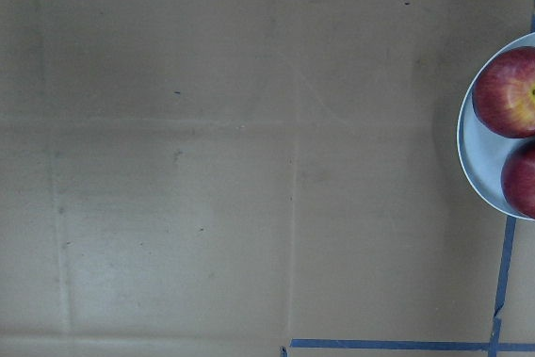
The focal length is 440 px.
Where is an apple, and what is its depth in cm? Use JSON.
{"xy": [522, 90], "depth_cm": 36.7}
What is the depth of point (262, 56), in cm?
43.0
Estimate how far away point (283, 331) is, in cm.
48.7
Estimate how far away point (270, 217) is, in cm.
46.2
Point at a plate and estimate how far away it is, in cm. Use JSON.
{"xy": [484, 150], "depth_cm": 43.8}
